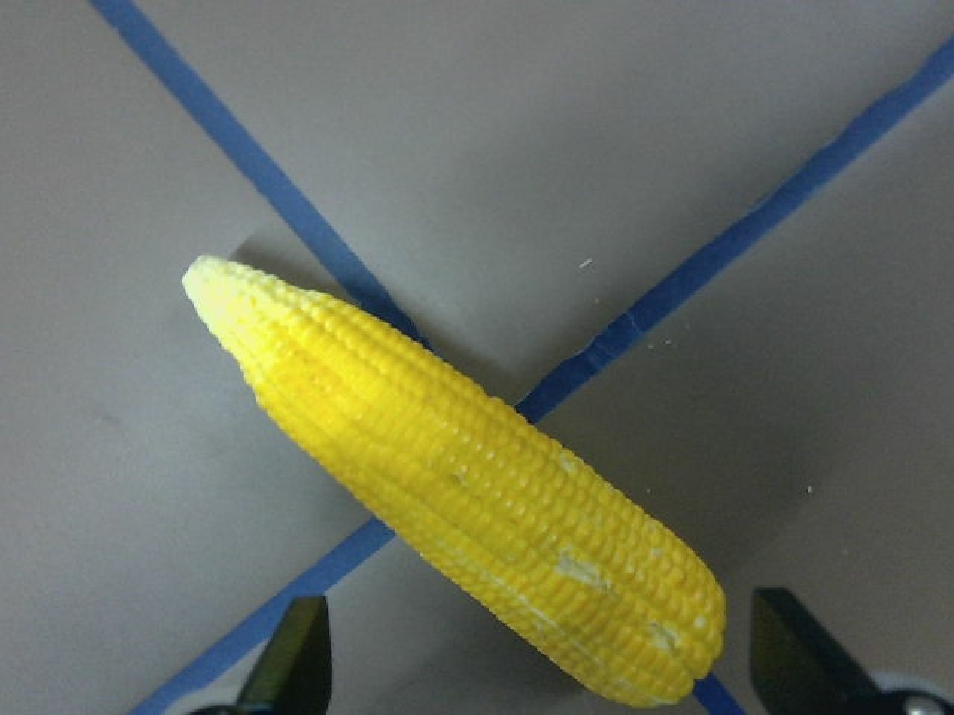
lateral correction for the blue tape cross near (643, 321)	right
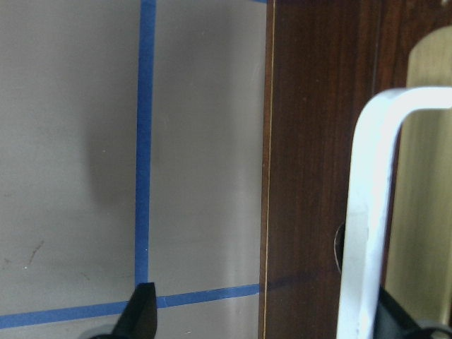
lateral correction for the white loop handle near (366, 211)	right
